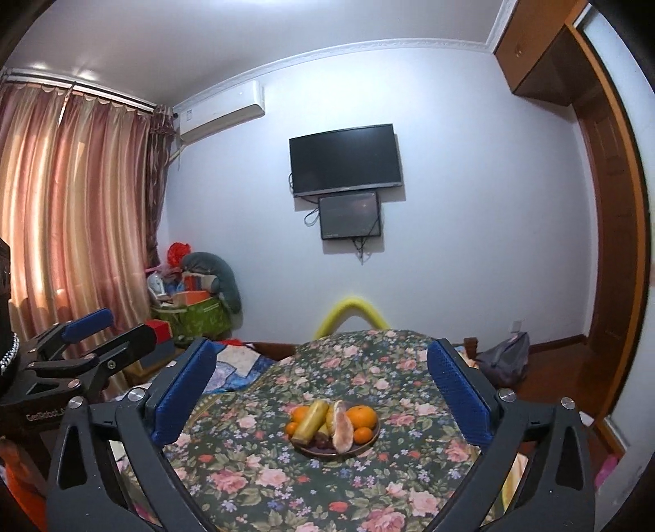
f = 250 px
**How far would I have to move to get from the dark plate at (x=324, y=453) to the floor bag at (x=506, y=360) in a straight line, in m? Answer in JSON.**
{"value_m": 1.37}

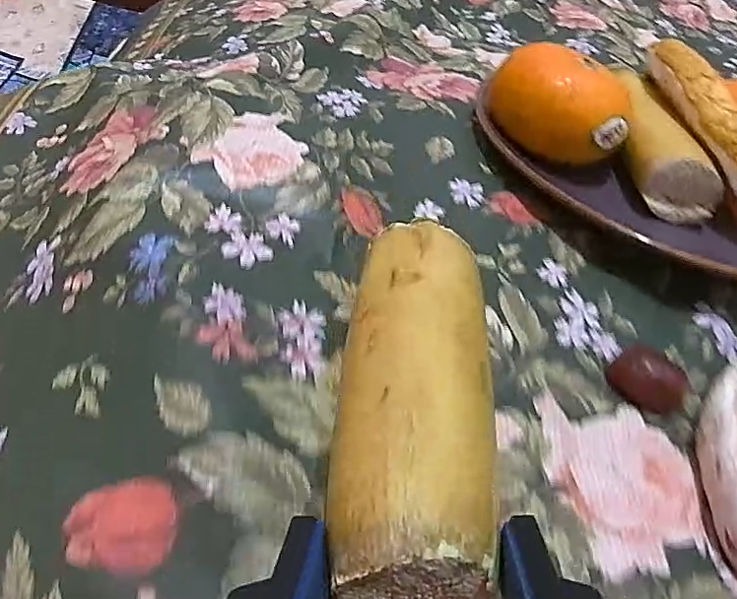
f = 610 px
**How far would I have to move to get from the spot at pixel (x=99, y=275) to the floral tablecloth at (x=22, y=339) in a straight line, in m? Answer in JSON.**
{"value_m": 0.03}

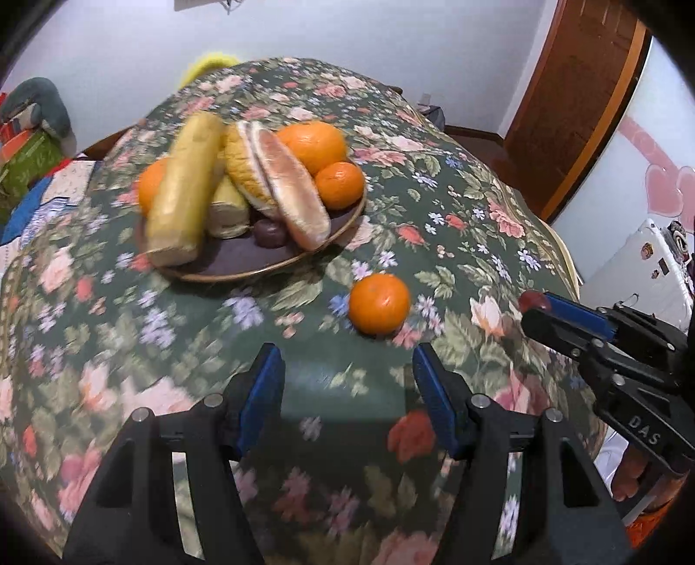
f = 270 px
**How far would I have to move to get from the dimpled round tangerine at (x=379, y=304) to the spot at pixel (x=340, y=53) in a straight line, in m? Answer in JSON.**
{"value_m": 1.49}

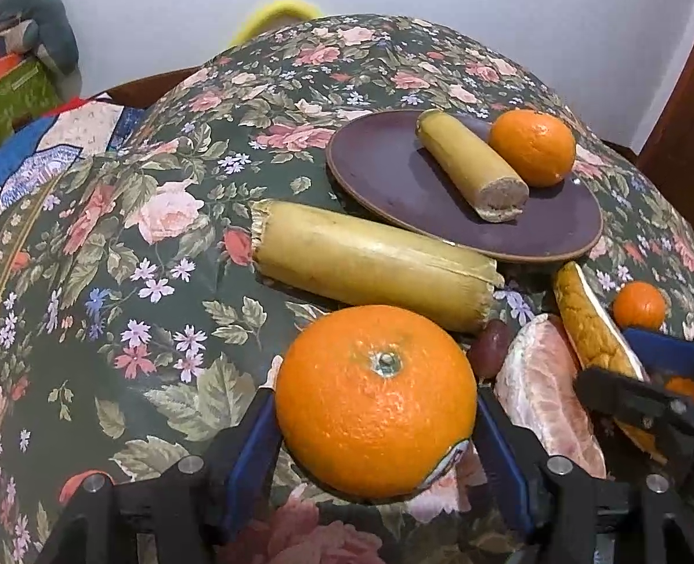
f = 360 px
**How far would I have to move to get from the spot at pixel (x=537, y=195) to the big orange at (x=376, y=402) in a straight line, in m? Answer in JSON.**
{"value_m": 0.22}

